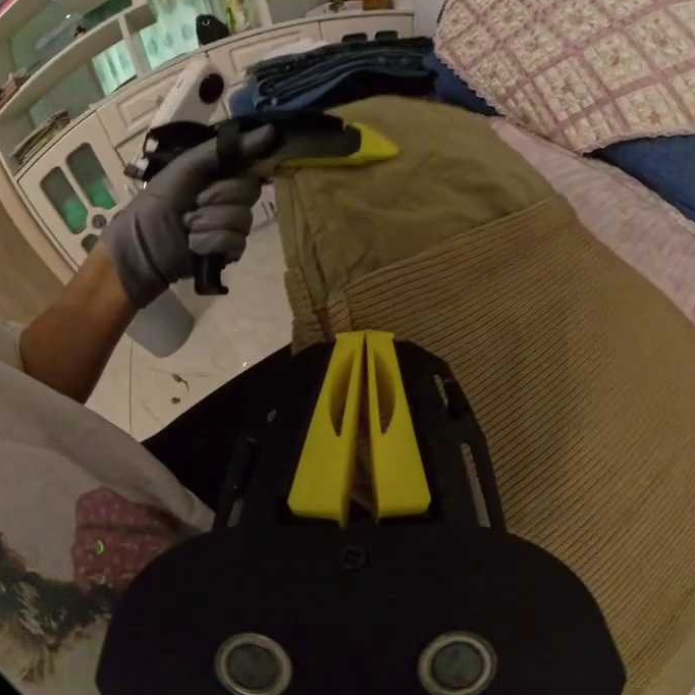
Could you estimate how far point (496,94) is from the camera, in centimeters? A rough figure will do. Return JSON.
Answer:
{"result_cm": 55}
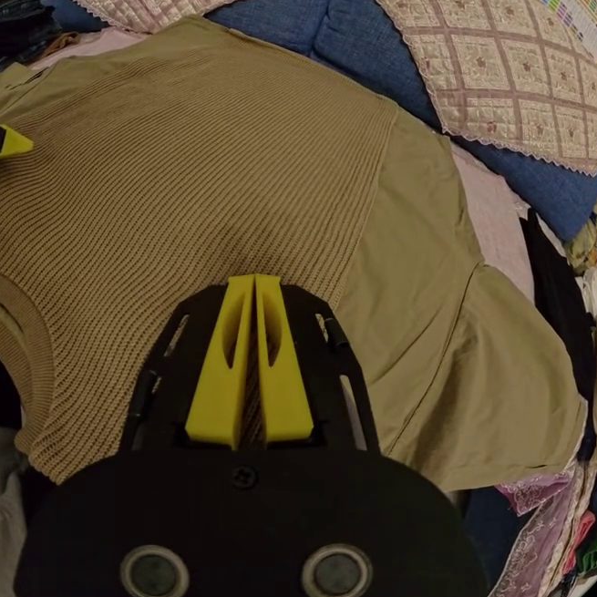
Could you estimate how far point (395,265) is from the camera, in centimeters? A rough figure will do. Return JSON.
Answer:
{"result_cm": 26}
